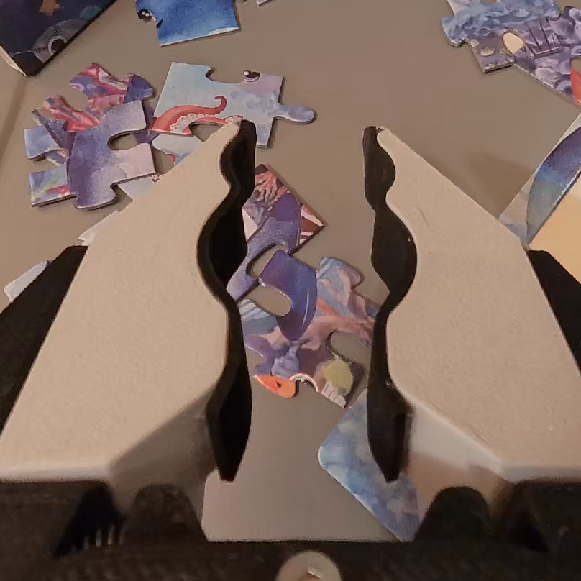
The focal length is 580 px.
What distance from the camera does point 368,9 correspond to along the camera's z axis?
230 mm

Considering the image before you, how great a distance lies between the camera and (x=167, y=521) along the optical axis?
0.209 ft

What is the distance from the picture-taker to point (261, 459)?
18.9 cm

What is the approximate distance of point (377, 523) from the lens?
0.597 ft

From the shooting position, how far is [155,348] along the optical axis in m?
0.081

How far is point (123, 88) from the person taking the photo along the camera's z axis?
22.7 cm

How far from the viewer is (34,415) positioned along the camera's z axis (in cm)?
7.4

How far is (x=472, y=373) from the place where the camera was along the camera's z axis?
0.250ft

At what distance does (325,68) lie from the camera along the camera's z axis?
0.738 feet
